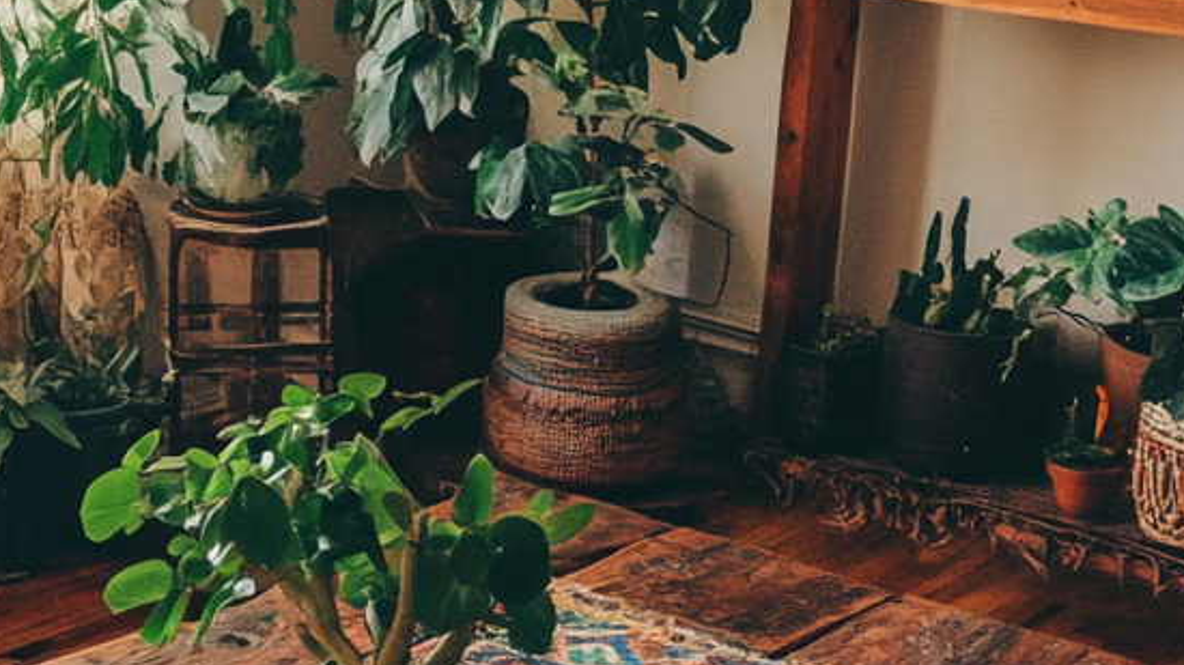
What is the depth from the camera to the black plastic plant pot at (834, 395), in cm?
420.3
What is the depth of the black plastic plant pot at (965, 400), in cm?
398.8
